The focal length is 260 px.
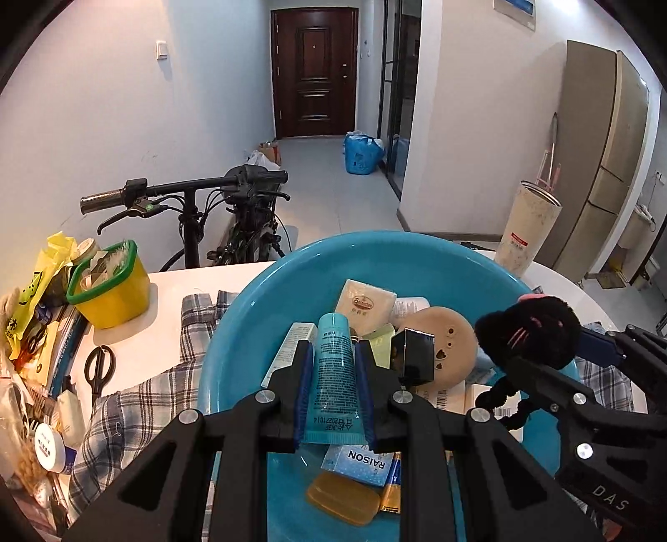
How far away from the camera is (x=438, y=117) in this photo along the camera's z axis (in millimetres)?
1078

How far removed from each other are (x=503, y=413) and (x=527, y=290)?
5.57 inches

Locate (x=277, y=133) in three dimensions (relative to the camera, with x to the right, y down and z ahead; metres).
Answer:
(-0.842, -2.250, 3.377)

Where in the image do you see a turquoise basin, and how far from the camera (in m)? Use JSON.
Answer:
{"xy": [259, 325], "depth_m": 0.226}

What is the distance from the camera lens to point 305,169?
2525 mm

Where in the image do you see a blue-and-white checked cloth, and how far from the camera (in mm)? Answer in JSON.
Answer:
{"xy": [138, 413], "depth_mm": 203}

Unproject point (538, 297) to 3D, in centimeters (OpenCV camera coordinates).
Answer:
(11.6, 0.9, 11.0)

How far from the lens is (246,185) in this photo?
1.689 feet

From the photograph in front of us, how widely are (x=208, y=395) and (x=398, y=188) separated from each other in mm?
2240

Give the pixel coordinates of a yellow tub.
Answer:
(111, 288)

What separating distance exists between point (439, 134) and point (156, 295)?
1446 mm

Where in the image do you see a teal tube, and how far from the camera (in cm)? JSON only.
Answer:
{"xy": [334, 371], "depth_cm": 10.9}

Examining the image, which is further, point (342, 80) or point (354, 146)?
point (342, 80)

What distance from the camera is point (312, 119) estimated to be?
3273mm

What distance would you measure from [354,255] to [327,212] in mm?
1703

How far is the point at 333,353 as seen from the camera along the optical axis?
0.12 m

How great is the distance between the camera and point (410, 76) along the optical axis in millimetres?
1515

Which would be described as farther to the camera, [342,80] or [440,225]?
[342,80]

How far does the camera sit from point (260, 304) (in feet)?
0.75

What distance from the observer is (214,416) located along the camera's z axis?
0.07 metres

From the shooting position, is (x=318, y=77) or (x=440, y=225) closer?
(x=440, y=225)
